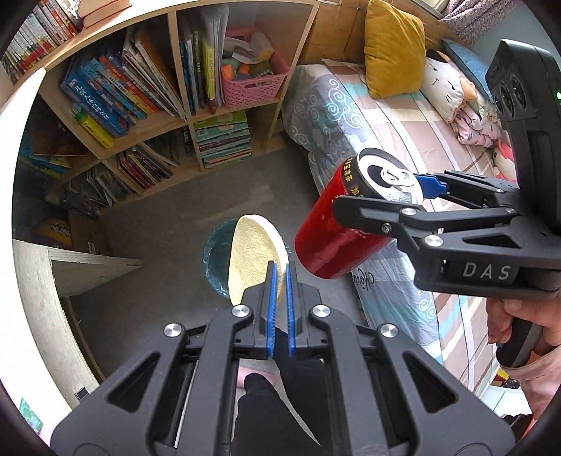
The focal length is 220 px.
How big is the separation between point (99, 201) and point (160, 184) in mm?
291

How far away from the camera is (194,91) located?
0.455 meters

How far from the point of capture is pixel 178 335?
2.40 inches

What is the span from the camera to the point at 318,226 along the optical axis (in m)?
0.166

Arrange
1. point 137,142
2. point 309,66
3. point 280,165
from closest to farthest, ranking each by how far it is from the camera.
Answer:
point 137,142
point 309,66
point 280,165

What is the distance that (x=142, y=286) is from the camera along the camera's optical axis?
2.383 ft

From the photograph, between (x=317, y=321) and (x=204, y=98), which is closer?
(x=317, y=321)

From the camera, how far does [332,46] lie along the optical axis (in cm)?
57.7

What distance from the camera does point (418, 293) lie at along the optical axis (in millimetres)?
510

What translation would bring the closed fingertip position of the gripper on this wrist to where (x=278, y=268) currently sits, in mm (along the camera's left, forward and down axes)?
(1, -7, -6)

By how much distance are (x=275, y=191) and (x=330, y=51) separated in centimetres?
63.7

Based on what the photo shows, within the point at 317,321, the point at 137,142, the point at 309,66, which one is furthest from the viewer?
the point at 309,66

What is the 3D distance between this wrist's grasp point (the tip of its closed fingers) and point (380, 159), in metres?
0.100

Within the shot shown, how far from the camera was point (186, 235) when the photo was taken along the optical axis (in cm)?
82.6

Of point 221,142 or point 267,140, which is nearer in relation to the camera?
point 221,142

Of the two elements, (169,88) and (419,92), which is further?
(419,92)

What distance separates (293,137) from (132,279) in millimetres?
882

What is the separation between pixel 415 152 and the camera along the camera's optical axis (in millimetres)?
601

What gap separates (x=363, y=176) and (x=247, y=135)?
2.466 ft

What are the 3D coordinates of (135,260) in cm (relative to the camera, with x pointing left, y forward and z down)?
(55.1, 67.0, 15.7)

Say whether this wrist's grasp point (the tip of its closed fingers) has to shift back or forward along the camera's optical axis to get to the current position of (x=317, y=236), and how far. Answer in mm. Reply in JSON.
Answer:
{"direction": "forward", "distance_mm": 40}

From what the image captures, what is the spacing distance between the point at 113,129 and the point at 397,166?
650mm

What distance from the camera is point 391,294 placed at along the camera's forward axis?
0.605 m

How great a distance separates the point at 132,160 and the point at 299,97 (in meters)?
0.621

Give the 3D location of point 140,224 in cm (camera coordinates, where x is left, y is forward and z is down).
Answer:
(60.1, 77.9, 2.3)

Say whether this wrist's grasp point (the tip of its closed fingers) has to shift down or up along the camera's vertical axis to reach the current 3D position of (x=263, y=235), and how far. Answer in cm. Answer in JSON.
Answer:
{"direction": "up", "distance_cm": 2.4}

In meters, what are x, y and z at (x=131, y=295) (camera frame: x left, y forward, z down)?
(0.624, 0.703, 0.317)
